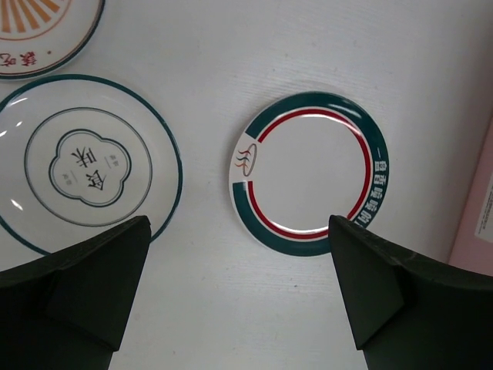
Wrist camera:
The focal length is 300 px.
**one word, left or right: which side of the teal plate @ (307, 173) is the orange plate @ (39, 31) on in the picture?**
left

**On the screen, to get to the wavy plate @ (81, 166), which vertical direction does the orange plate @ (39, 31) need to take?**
down

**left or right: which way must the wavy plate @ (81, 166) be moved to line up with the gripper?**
right

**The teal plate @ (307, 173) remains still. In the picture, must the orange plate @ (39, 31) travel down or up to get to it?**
down

